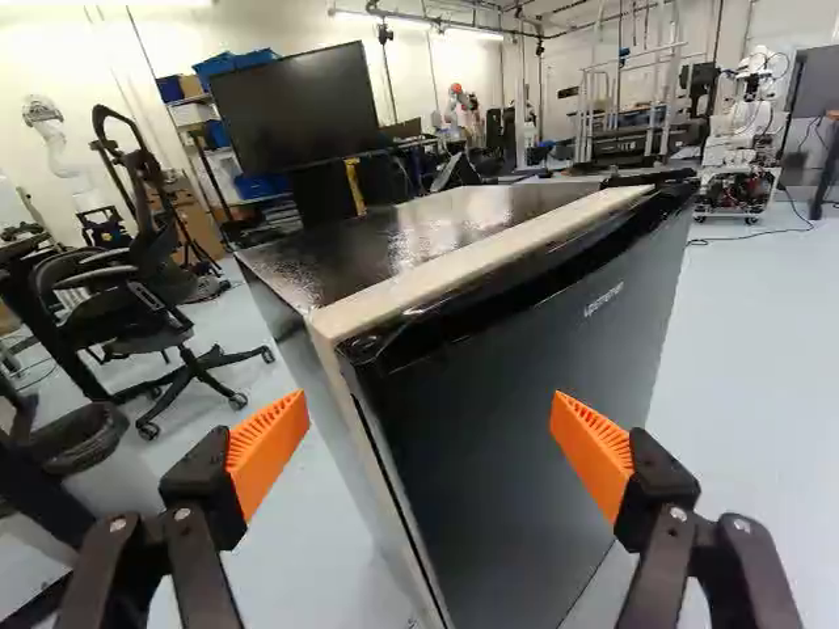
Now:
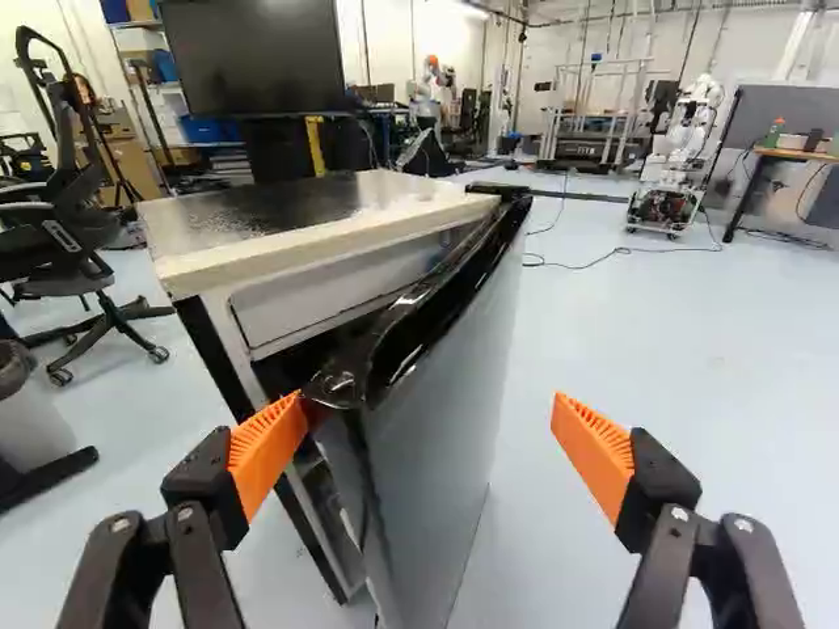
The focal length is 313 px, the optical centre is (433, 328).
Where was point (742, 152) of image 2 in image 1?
[813, 120]
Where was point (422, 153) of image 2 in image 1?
[456, 177]
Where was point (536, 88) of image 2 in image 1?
[560, 95]
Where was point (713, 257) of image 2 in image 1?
[804, 237]
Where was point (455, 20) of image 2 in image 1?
[471, 47]
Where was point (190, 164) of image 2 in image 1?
[246, 218]
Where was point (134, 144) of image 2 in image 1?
[196, 207]
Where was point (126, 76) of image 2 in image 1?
[185, 148]
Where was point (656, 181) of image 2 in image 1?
[720, 164]
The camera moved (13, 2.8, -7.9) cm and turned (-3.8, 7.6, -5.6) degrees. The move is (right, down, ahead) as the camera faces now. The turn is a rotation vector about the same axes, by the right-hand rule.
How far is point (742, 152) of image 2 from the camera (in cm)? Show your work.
In image 1: (813, 120)
Lens distortion: too large to triangulate
Estimated depth ≈ 262.7 cm
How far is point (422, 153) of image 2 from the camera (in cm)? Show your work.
In image 1: (456, 177)
Lens distortion: small
With the camera's turn undone = (456, 177) rotated by (3.8, -7.6, 5.6) degrees = (431, 152)
Disparity in x = 431 − 422 = 9 px, too small to triangulate
Estimated depth ≈ 505.2 cm
